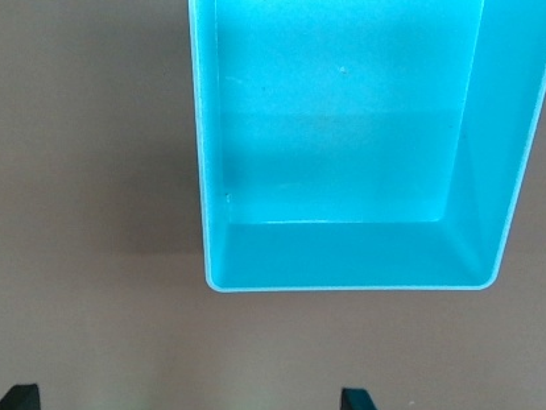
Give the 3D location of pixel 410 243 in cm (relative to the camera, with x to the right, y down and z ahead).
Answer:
(12.7, 3.6, 48.7)

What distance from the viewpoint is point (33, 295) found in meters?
0.540

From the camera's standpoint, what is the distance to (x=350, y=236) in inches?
19.51

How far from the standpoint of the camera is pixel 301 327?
1.888ft

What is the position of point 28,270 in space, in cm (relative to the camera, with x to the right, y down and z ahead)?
(-26.3, 7.1, 52.6)

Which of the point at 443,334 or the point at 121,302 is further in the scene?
the point at 443,334

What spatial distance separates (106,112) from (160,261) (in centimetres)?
16.5

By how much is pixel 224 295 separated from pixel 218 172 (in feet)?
0.522

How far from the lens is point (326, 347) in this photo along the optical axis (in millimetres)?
590

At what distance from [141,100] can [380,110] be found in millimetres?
213

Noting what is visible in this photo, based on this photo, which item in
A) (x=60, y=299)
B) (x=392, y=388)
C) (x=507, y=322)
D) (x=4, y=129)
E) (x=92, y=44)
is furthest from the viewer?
(x=392, y=388)

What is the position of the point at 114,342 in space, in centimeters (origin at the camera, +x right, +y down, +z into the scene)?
(-18.4, 15.9, 57.4)

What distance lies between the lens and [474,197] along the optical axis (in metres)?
0.456

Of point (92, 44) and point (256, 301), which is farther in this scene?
point (256, 301)

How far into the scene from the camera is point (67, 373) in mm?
594

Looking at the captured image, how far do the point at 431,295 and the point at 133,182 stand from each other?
13.24 inches

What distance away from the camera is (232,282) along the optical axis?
0.429m

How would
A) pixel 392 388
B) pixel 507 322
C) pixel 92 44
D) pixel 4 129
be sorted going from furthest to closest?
pixel 392 388 → pixel 507 322 → pixel 4 129 → pixel 92 44

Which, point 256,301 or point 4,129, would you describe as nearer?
point 4,129

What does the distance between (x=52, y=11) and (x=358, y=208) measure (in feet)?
1.078

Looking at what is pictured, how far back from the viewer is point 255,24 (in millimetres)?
427

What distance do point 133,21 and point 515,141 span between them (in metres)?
0.314

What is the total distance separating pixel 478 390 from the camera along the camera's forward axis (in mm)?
630
